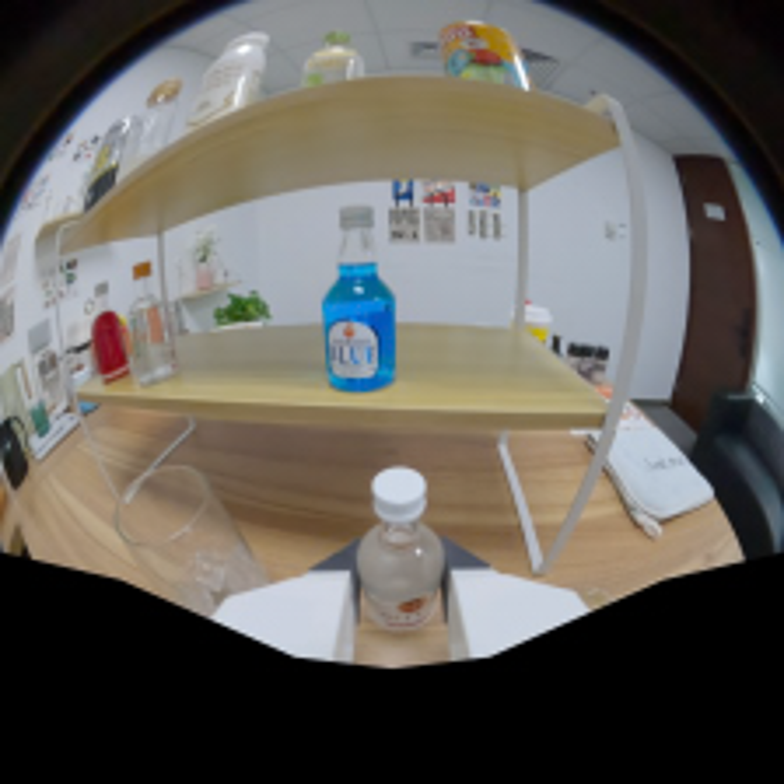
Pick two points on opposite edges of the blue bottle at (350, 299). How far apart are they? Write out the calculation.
True size ≈ 3.4 cm
Edges: (327, 299), (393, 299)
Size in the image = 393 − 327 = 66 px
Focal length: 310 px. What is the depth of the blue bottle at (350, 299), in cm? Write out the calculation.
Depth = focal length × true size / size in the image = 310 × 3.4 / 66 = 16.0 cm
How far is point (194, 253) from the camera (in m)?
1.19
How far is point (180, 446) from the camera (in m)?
0.38
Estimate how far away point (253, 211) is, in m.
1.66
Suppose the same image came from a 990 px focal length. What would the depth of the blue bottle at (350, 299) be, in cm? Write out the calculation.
Depth = focal length × true size / size in the image = 990 × 3.4 / 66 = 51.0 cm
